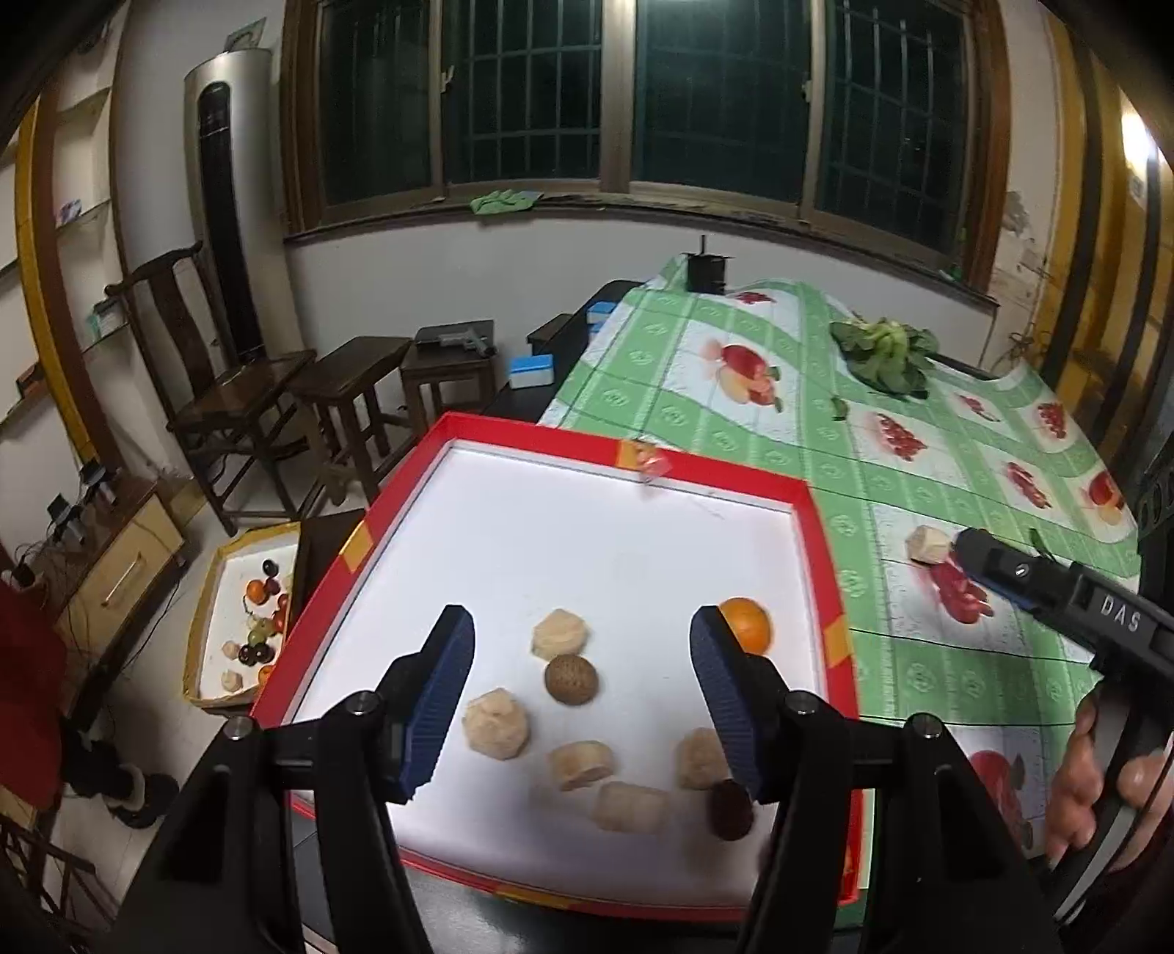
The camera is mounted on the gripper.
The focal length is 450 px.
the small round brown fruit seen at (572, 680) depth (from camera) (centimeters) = 17.9
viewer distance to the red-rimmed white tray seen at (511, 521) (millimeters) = 272
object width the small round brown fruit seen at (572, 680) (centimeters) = 2.3
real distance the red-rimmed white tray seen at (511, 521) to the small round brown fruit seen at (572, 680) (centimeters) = 11.8
